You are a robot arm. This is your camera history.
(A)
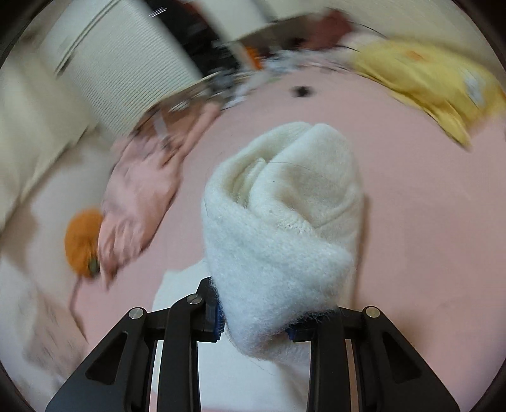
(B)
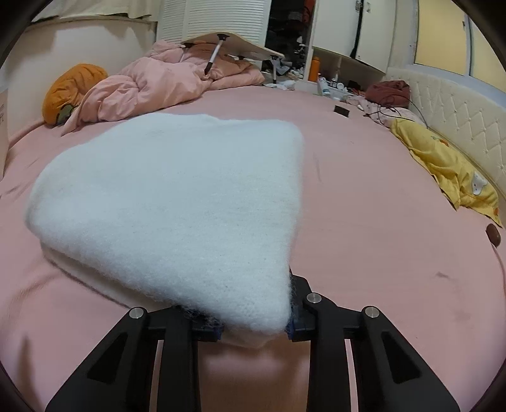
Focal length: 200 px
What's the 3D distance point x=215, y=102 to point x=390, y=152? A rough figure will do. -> Best guess: 0.56 m.
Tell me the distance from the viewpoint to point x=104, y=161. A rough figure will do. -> Point x=104, y=161 sits about 0.11 m away.
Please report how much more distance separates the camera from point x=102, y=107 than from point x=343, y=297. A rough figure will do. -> It's 0.24 m deeper.
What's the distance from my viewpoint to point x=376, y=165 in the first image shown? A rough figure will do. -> Looks like 0.29 m.
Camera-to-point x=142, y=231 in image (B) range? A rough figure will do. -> Roughly 0.08 m from the viewpoint.
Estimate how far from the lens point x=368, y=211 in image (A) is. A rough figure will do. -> The camera is 0.26 m from point x=368, y=211 in image (A).
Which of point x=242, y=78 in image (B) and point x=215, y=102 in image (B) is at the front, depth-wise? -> Point x=215, y=102 in image (B) is closer.
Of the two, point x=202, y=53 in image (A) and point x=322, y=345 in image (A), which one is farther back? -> Point x=202, y=53 in image (A) is the farther one.
